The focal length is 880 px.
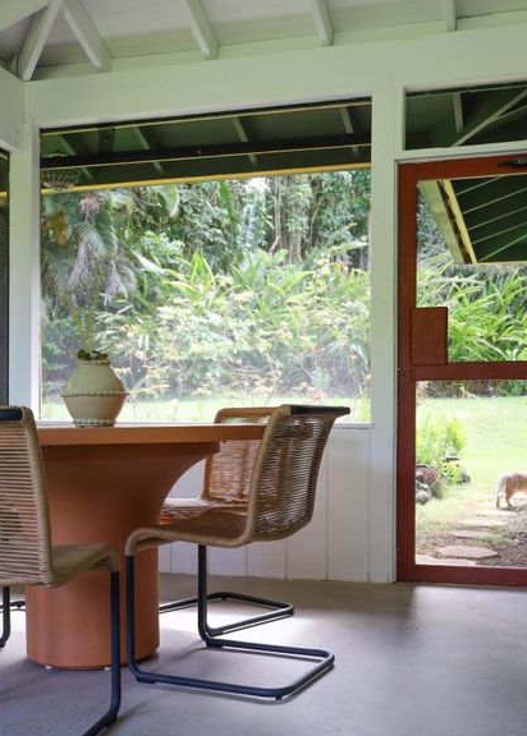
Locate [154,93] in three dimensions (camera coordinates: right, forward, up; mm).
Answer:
(-605, 4897, 1517)

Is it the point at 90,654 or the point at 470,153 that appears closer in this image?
the point at 90,654

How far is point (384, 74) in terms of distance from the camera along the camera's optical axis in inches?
178

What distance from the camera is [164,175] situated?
16.3ft

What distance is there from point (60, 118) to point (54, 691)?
341 cm

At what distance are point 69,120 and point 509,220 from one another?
250 cm

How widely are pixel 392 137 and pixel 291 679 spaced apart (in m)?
2.81

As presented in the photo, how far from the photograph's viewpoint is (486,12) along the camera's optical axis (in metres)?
4.43

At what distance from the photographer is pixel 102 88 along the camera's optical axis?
16.3 ft

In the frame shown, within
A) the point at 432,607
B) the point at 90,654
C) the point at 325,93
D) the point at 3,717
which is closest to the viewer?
the point at 3,717

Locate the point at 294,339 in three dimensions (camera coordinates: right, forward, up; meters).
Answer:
(0.17, 4.69, 0.15)

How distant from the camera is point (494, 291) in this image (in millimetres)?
4398

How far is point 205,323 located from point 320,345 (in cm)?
66

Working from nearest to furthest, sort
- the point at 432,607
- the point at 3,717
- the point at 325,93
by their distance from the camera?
the point at 3,717, the point at 432,607, the point at 325,93

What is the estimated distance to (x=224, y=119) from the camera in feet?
16.1

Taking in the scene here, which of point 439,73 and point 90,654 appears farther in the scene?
point 439,73

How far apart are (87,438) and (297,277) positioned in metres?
2.43

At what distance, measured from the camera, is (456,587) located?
14.2ft

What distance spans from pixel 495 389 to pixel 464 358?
21 cm

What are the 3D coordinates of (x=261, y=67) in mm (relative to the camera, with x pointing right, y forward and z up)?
(-11, 4721, 1602)

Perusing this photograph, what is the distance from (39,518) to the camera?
7.04 ft

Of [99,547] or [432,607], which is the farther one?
[432,607]

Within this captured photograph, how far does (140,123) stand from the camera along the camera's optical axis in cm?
505
